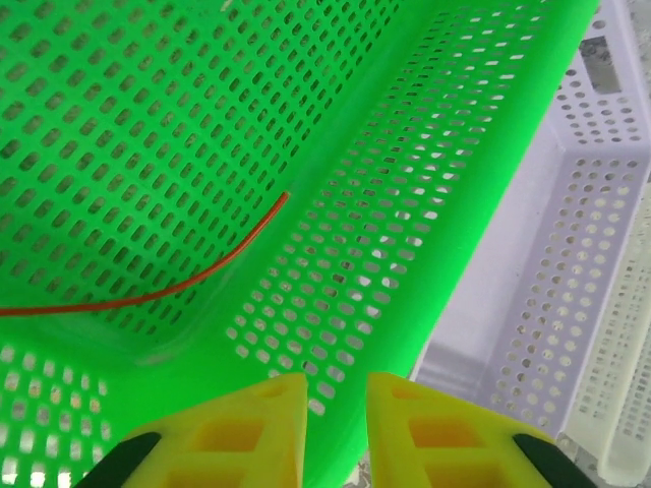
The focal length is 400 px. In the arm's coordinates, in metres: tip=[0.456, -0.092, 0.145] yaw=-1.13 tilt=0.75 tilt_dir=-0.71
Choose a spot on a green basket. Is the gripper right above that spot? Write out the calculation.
Green basket: at (408, 203)
Spot straight below the gripper: (168, 289)
Error right in the picture ≈ 0.096 m
Error up in the picture ≈ 0.037 m
Picture right, in the arm's axes = (cos(yaw), sin(yaw)) = (cos(-1.13), sin(-1.13)) = (0.427, -0.904)
Picture up, in the arm's axes = (-sin(yaw), cos(yaw)) = (0.904, 0.427)
Move = error right × picture right + error up × picture up = 0.096 × (0.427, -0.904) + 0.037 × (0.904, 0.427) = (0.074, -0.071) m
New position = tip + move = (0.456, -0.092) + (0.074, -0.071) = (0.530, -0.163) m
Length of the move = √(0.074² + (-0.071)²) = 0.103 m
Lined up (within 0.02 m)? 0.103 ≥ 0.02, so no
